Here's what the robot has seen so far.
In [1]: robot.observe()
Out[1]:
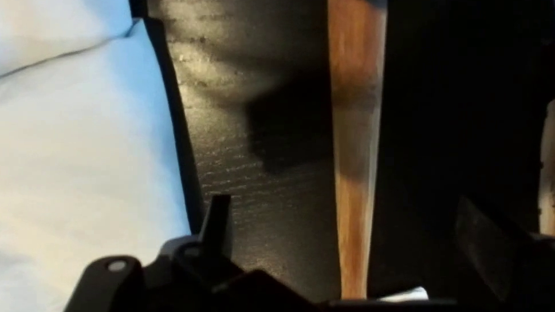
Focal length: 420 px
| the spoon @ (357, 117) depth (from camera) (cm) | 17.5 |
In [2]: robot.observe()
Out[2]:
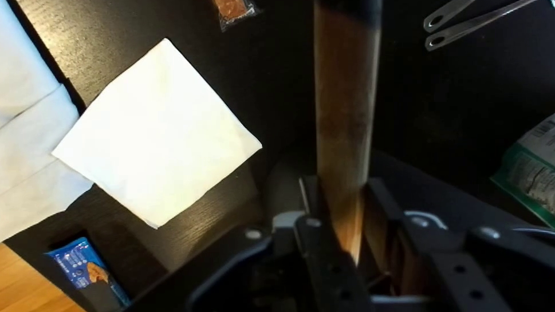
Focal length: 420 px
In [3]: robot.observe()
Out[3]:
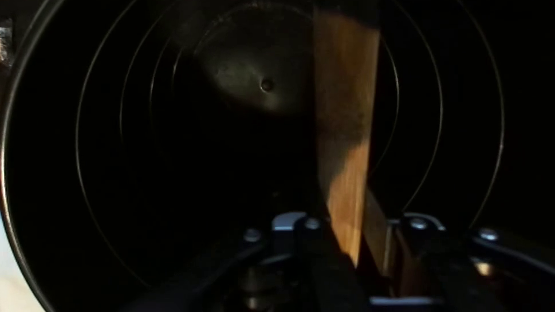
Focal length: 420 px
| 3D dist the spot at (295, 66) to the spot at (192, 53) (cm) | 10.5 |
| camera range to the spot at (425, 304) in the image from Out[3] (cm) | 9.5 |
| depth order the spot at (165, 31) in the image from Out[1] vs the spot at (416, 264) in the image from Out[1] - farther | spot at (416, 264) in the image from Out[1] |
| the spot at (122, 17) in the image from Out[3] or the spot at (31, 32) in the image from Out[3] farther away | spot at (122, 17) in the image from Out[3] |
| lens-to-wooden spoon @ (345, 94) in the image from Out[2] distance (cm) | 14.1 |
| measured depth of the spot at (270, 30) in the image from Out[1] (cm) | 16.9 |
